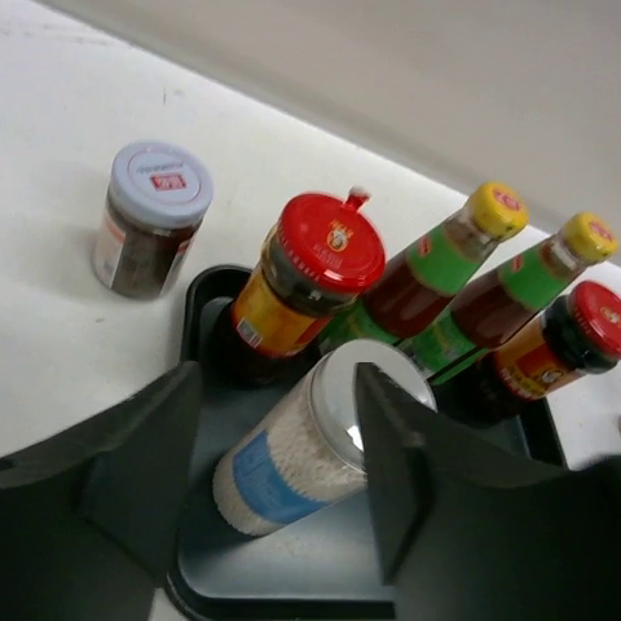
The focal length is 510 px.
What's your best estimate of how long the grey-lidded jar is, in cm?
=> Physically, the grey-lidded jar is about 10.8 centimeters in length.
Can you estimate how wide the grey-lidded jar actually is, in cm?
=> The true width of the grey-lidded jar is 5.6 centimeters.
what's the real distance the tray at pixel (276, 569) to the grey-lidded jar at pixel (150, 217)
Give it in cm.
=> Straight-line distance, the tray to the grey-lidded jar: 22.4 centimeters.
